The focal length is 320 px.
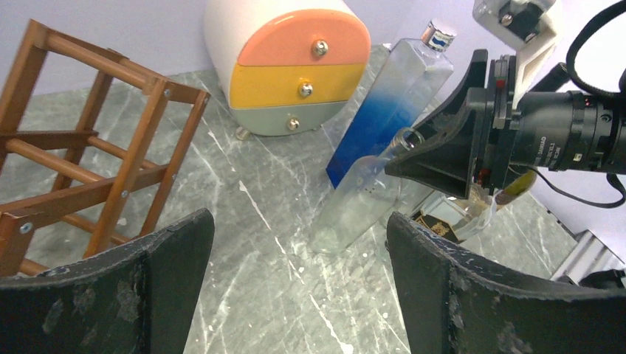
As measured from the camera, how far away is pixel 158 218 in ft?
1.359

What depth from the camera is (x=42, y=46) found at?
0.927 feet

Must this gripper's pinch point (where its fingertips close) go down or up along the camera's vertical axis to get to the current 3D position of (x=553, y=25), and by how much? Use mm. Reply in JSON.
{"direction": "up", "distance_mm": 106}

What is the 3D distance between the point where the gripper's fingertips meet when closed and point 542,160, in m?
0.196

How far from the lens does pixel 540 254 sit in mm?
640

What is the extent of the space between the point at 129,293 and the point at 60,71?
592mm

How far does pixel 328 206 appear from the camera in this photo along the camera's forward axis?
45.7cm

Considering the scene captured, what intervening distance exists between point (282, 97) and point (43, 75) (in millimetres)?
378

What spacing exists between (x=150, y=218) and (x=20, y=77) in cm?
19.4

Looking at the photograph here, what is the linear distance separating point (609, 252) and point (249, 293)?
0.795 metres

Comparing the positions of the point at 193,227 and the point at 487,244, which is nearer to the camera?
the point at 193,227

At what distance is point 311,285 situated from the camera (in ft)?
1.525

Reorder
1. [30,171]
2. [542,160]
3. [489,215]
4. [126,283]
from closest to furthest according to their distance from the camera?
[126,283]
[542,160]
[489,215]
[30,171]

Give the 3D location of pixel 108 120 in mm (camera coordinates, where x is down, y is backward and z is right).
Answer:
(-96, -520, -336)

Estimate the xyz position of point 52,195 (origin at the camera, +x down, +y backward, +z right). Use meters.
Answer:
(0.013, -0.234, -0.193)

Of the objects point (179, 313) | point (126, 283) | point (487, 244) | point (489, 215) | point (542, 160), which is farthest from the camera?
point (487, 244)

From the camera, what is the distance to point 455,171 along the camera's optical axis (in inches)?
10.60

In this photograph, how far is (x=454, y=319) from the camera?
0.081 m

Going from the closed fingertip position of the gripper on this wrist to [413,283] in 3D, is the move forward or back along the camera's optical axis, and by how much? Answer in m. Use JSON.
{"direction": "back", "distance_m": 0.037}

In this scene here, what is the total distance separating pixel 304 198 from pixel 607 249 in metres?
0.703

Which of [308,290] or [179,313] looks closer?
[179,313]

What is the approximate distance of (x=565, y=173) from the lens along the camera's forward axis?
0.722 meters

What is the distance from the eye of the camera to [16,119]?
298mm

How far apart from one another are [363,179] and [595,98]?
212 millimetres

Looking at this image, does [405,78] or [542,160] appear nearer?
[542,160]

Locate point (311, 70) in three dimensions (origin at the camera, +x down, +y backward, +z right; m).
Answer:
(-0.164, -0.479, -0.001)

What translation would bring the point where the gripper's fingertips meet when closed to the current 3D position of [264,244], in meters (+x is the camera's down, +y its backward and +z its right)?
(0.081, -0.331, -0.065)
